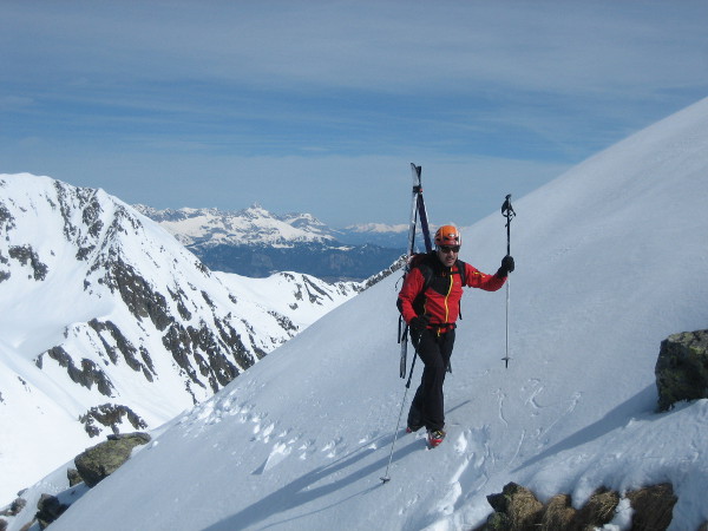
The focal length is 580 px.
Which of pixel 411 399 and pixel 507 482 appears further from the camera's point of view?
pixel 411 399

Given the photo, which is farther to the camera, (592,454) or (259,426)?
(259,426)

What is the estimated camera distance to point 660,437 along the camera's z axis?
623 cm

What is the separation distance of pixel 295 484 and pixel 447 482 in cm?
344

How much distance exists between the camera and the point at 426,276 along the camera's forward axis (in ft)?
28.7

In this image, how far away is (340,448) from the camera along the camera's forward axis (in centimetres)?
1059

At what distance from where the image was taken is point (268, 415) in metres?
14.6

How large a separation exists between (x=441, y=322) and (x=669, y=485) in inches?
155

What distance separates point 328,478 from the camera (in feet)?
32.0

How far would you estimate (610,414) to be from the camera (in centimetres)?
747

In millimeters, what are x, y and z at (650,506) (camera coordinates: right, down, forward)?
(2833, 2304, 5492)

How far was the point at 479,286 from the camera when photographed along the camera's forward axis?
9.48 m

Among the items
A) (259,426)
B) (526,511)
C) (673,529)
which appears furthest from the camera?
(259,426)

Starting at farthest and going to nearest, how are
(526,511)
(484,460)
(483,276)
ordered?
(483,276) → (484,460) → (526,511)

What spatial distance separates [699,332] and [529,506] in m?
3.00

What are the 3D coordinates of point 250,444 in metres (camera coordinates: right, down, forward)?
(-2.42, 4.18, 13.46)

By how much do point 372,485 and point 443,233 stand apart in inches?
157

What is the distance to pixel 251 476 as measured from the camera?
38.1 feet

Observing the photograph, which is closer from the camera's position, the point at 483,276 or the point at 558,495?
the point at 558,495

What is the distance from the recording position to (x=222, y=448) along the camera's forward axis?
46.7 ft

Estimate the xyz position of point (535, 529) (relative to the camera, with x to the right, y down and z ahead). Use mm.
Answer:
(1946, 2833, 6180)

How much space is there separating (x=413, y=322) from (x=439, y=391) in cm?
125

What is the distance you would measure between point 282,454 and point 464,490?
5204 millimetres
